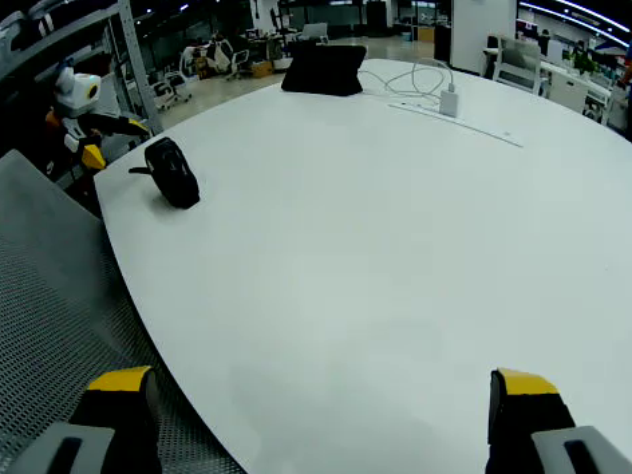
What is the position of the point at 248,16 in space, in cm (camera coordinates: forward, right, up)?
(455.8, -141.7, 465.7)

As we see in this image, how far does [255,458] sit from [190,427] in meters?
0.06

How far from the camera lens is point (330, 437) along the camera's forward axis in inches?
6.10

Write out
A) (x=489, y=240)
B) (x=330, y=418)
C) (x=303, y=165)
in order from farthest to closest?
(x=303, y=165), (x=489, y=240), (x=330, y=418)

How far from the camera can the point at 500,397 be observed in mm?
82

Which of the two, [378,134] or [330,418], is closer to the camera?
[330,418]

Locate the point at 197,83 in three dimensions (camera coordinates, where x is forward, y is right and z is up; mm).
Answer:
(4578, -2277, 2967)

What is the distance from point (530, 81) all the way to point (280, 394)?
3073mm

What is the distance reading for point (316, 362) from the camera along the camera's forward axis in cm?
19.7

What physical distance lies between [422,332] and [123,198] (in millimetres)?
491

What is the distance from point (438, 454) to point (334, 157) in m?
0.39

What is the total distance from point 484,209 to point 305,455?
1.037 feet

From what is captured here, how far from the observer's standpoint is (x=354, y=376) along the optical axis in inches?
7.31

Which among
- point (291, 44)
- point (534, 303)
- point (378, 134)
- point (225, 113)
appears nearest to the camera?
point (534, 303)

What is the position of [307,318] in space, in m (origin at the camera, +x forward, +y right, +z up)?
(0.226, -0.007, -0.066)

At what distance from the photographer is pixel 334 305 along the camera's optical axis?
23.2 cm

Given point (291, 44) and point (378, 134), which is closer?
point (378, 134)

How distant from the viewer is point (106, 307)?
24.0 cm

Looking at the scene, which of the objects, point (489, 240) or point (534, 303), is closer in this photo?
point (534, 303)

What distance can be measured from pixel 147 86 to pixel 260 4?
5365 millimetres

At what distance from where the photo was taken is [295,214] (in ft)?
1.06

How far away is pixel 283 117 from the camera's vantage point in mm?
576

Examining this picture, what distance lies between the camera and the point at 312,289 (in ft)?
0.81
